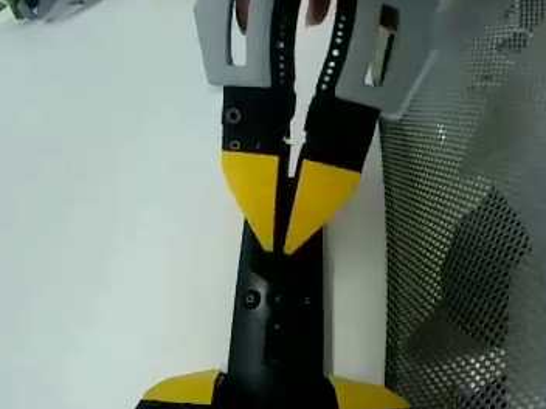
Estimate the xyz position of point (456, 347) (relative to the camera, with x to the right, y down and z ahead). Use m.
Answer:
(0.089, 0.069, 0.130)

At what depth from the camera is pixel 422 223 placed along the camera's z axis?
17.4cm

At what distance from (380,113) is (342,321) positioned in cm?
9.1

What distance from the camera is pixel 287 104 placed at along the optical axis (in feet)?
0.36

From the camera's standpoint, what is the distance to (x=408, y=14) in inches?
3.28

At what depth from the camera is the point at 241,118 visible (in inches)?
4.31

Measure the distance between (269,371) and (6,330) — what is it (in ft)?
0.47

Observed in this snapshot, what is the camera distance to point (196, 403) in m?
0.08

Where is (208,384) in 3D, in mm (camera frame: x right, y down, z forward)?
(-20, 55, 87)

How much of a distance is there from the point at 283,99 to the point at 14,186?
0.664 feet

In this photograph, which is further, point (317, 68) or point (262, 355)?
point (317, 68)

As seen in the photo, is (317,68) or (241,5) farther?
(317,68)

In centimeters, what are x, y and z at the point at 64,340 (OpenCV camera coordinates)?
(-10.2, 6.5, 12.5)

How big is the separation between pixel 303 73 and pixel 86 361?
0.25 metres

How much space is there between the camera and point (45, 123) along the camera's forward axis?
220 millimetres

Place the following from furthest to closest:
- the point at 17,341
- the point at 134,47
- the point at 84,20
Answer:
1. the point at 84,20
2. the point at 134,47
3. the point at 17,341

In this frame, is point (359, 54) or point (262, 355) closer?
point (359, 54)

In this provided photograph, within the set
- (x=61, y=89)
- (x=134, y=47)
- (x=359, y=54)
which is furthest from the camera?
(x=134, y=47)

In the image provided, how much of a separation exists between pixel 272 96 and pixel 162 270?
0.323 feet

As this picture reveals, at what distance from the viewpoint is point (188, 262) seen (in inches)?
6.10

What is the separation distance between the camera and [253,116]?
0.11 metres

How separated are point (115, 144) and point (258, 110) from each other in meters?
0.14

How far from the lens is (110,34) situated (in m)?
0.32
